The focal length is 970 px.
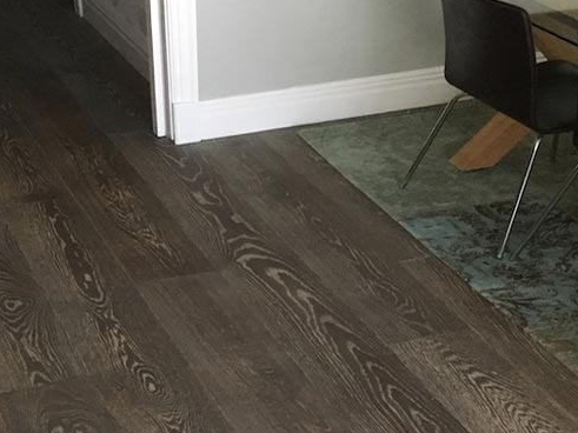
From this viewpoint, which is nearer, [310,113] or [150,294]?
[150,294]

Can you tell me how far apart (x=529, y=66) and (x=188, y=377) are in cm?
121

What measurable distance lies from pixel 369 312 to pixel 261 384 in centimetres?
42

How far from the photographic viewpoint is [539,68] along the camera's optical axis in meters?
3.10

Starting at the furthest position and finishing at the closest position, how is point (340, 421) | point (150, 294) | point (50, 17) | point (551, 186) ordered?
point (50, 17)
point (551, 186)
point (150, 294)
point (340, 421)

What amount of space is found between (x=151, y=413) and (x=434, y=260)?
1.01 metres

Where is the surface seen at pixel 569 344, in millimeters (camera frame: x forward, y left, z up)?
(2500, -699, -322)

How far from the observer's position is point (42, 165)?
10.8 feet

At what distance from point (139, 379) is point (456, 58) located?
1.34m

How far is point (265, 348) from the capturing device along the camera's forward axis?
2453 mm

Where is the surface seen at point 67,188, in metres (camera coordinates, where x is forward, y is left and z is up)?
(3.17, 0.73, 0.09)

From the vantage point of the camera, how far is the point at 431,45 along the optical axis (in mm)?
3692

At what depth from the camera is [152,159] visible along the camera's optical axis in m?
3.37

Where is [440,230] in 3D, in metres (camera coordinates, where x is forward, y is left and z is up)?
(2.98, -0.45, -0.04)

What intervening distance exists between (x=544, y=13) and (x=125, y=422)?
162 cm

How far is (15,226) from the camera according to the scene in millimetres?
2955

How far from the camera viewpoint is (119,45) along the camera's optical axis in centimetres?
423

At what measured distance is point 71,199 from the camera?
3106 mm

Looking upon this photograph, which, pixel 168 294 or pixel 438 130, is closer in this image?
pixel 168 294

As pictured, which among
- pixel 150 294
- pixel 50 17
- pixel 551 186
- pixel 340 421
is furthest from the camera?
pixel 50 17

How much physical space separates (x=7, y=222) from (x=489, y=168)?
5.22ft

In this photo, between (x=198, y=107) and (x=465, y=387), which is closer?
(x=465, y=387)

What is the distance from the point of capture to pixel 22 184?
319 centimetres
